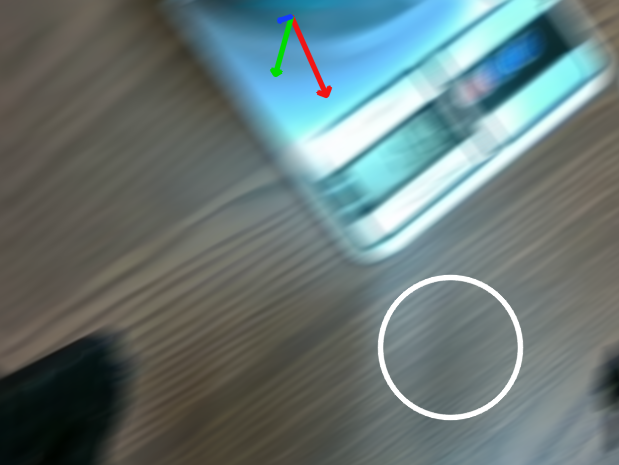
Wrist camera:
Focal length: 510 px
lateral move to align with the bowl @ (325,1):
1.4 cm left
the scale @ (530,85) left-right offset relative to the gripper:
7.4 cm right
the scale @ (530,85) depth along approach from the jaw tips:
16.8 cm
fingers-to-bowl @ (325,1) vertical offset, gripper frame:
5.4 cm up
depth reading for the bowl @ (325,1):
14.9 cm
